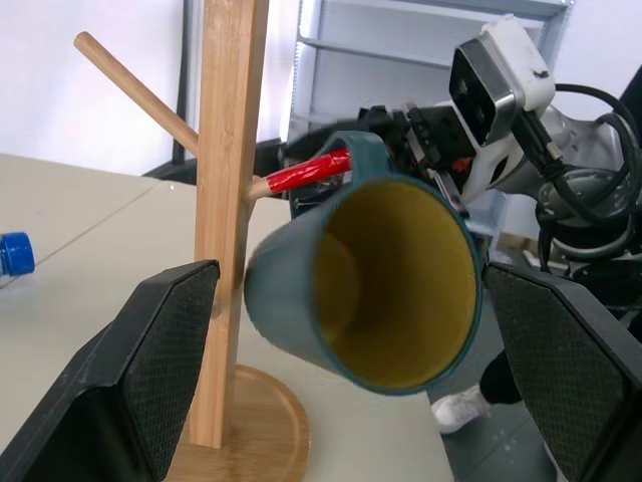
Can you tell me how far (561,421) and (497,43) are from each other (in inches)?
7.64

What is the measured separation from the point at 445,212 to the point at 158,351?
12.6 centimetres

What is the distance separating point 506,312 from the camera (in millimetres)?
91

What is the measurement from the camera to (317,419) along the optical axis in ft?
0.97

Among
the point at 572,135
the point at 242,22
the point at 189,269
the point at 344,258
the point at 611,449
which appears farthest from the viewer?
the point at 572,135

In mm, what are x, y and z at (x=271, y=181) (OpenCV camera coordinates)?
(-23, -28, 185)

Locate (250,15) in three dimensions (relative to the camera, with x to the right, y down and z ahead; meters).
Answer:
(-0.028, -0.090, 0.156)

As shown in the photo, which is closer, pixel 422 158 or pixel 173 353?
pixel 173 353

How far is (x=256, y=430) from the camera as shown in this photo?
270 millimetres

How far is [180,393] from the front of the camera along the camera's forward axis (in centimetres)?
7.6

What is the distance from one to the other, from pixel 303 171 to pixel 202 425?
0.560 feet

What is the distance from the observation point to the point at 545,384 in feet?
0.24

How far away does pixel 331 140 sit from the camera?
0.647 feet

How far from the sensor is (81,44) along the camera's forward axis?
18.1 centimetres

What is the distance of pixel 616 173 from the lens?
11.23 inches

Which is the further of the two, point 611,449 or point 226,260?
point 226,260

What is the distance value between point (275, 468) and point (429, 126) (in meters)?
0.23

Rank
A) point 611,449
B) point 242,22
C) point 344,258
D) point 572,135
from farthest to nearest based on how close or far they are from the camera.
point 572,135, point 344,258, point 242,22, point 611,449

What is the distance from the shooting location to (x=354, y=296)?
22.1 cm

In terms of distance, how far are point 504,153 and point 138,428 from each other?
262 millimetres

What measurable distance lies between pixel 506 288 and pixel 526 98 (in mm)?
147

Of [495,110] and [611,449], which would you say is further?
[495,110]

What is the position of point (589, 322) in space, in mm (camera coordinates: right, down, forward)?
(46, 14, 67)
